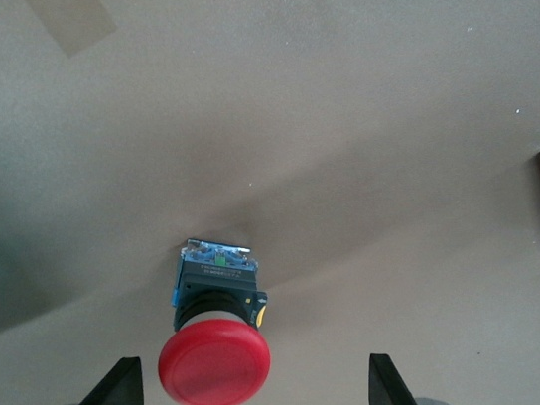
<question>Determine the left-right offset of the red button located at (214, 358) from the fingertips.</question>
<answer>1.2 centimeters to the left, approximately.</answer>
